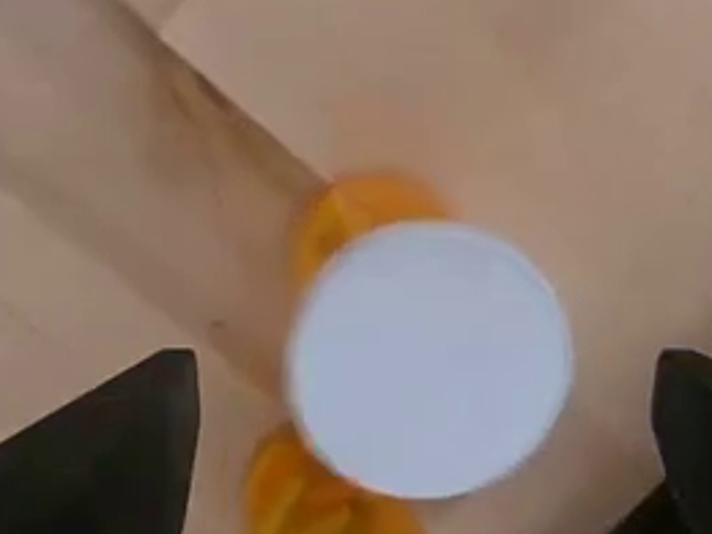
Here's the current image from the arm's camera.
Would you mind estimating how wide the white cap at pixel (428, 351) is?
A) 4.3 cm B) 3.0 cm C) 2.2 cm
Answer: A
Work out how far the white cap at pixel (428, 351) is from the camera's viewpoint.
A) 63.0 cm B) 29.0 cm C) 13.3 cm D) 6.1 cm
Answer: C
